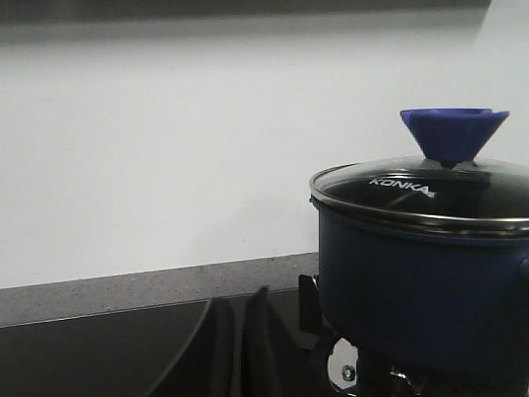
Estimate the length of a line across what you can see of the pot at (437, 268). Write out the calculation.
True span: about 14.2 cm
Opposite edges: (432, 110), (432, 370)
Span in the image = 370 - 110 = 260 px
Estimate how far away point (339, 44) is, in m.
0.535
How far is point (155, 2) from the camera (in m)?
0.493
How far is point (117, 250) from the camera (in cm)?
55.6
